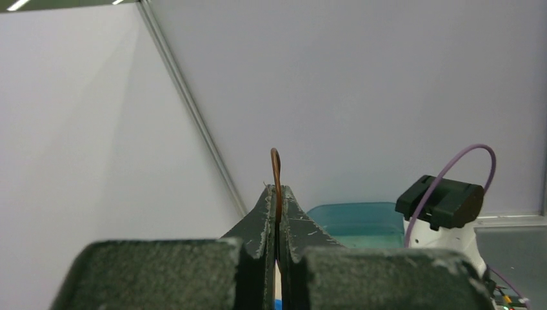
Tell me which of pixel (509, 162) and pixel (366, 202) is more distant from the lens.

Pixel (366, 202).

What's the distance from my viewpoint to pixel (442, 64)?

70.8 centimeters.

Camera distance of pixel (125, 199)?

75.0 centimeters.

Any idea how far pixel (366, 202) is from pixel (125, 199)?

76.7 centimeters.

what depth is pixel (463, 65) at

69.5 centimeters.

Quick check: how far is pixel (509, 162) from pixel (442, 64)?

34.9 centimeters.

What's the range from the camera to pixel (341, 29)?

74.1 centimeters.

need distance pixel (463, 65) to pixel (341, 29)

32.1 centimeters.

